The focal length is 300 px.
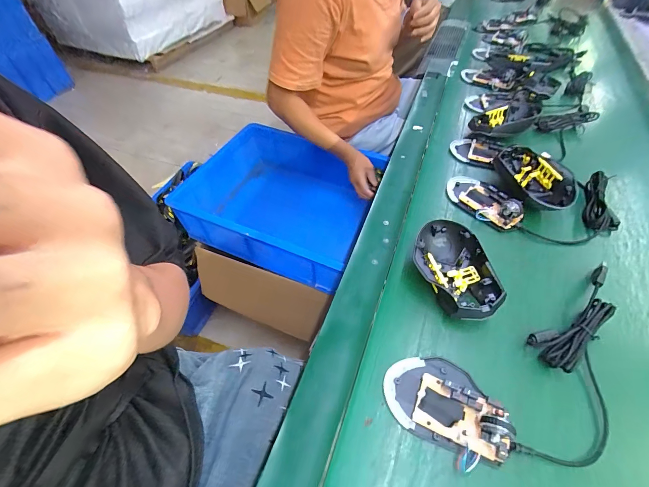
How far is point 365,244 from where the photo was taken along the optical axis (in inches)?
15.73

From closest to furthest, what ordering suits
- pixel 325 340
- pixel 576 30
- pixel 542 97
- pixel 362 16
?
1. pixel 325 340
2. pixel 542 97
3. pixel 362 16
4. pixel 576 30

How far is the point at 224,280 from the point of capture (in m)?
0.835

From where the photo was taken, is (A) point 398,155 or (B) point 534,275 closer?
(B) point 534,275

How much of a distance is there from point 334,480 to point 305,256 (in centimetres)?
42.5

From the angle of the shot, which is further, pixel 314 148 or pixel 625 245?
pixel 314 148

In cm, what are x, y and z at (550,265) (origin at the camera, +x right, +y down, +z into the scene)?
(27.5, 2.7, 37.0)

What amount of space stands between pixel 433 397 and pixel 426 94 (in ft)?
1.911

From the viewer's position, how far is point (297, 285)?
762mm

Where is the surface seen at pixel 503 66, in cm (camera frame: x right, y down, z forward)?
(37.4, -37.0, 63.5)

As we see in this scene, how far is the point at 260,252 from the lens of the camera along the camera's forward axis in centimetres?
73.4

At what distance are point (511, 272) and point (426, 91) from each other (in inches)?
17.49

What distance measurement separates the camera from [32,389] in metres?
0.072

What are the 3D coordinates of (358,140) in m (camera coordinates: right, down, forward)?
(0.095, -0.291, 0.858)

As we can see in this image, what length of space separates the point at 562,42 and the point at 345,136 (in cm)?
59.8

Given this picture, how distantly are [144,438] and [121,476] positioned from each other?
3.0 centimetres

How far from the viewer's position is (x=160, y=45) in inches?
88.88

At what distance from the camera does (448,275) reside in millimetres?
345

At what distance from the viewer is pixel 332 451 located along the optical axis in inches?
10.52

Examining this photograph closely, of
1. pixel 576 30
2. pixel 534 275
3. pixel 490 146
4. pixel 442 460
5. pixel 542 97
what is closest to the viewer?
pixel 442 460

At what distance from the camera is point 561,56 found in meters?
0.666

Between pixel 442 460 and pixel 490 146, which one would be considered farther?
pixel 490 146

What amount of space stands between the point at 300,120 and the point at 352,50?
19.3 centimetres
